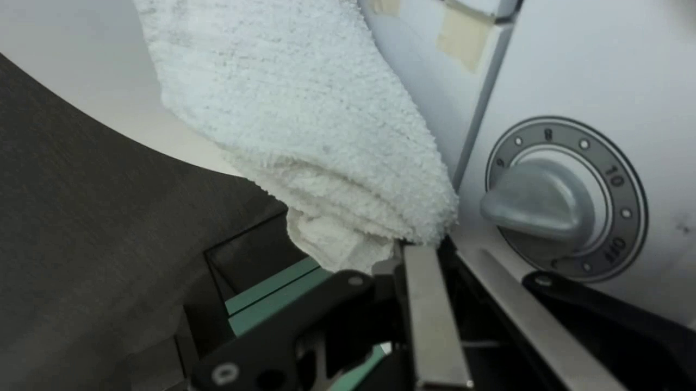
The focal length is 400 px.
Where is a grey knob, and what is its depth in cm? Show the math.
Location: (537, 200)
Endpoints: (505, 172), (580, 245)
Size in pixels = sqrt((580 - 505)**2 + (245 - 172)**2) = 105 px
Real size ~ 3.5 cm
Distance = focal length * real size / size in pixels = 400 * 3.5 / 105 = 13.3 cm
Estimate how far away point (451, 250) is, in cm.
14.7
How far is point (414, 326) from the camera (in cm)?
9.1
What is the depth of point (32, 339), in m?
1.512
